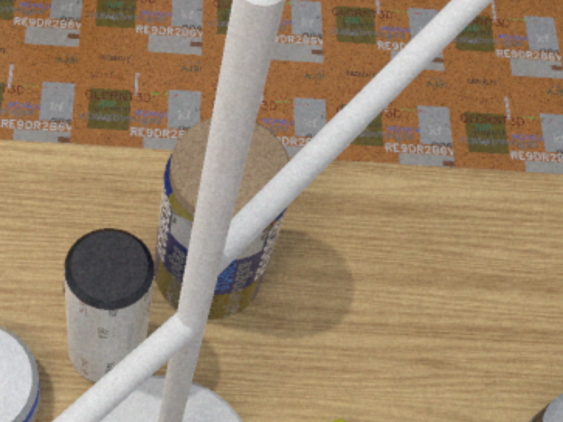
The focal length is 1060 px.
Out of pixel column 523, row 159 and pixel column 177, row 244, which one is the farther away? Pixel column 523, row 159
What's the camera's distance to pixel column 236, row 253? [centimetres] Around 42.1 centimetres
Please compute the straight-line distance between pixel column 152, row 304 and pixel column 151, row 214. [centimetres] Around 7.3 centimetres
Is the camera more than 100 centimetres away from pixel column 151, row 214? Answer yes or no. No
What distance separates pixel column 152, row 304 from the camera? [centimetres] Around 74.5 centimetres
